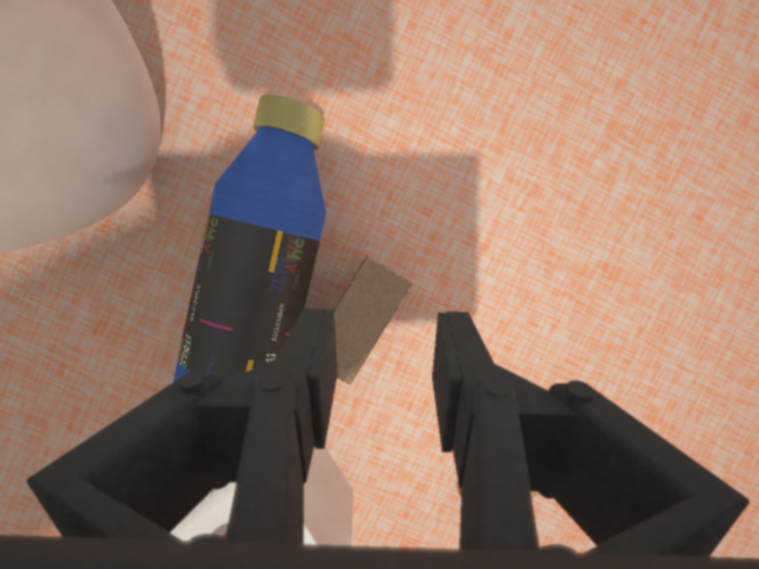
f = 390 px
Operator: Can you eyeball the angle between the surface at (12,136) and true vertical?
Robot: approx. 2 degrees
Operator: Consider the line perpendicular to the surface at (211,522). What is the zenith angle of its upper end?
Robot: approx. 0 degrees
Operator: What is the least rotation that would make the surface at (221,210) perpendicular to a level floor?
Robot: approx. 54 degrees
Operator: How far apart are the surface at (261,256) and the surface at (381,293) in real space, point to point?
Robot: approx. 60 millimetres
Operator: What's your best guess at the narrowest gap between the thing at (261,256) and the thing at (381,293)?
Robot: approx. 6 millimetres
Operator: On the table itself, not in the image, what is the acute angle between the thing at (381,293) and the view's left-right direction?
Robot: approx. 59 degrees
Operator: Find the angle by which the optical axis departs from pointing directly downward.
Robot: approx. 5 degrees
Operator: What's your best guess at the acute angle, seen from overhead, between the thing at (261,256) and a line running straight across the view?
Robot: approx. 76 degrees
